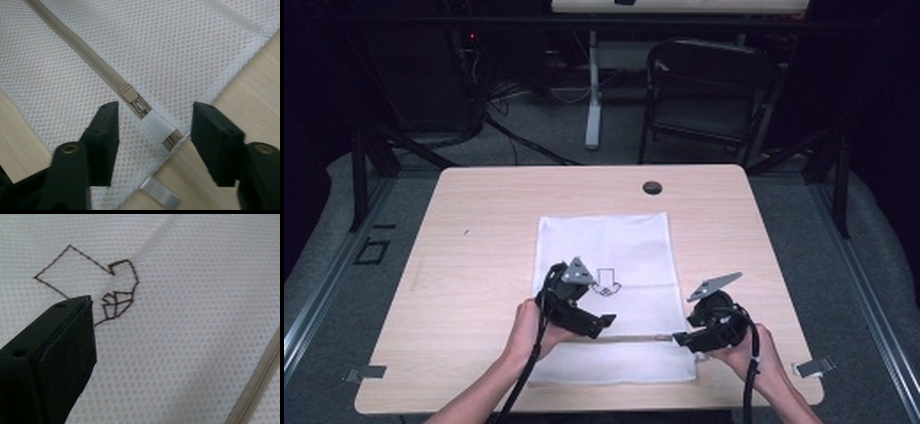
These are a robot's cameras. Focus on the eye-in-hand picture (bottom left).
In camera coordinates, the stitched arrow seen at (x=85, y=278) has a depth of 20.3 centimeters.
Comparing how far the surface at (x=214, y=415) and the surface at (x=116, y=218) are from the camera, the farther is the surface at (x=116, y=218).
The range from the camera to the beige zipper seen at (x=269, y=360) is 17.2 centimeters.
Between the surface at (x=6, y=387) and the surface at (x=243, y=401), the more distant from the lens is the surface at (x=243, y=401).
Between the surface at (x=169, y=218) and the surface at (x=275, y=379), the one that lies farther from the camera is the surface at (x=169, y=218).
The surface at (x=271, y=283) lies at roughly 19.3 centimeters from the camera.
